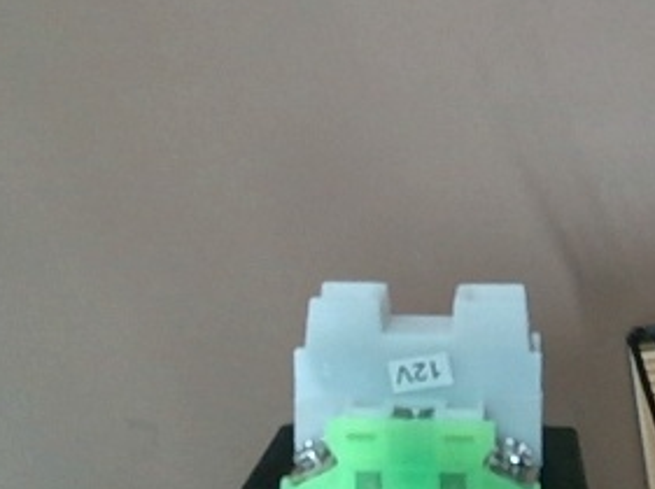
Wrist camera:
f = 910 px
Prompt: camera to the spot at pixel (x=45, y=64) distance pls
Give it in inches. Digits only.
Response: 21.8

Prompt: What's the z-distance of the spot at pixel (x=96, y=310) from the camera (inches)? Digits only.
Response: 23.7

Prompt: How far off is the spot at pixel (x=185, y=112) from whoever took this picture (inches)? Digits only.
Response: 21.6

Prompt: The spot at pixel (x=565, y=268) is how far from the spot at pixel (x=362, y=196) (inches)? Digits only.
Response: 5.1

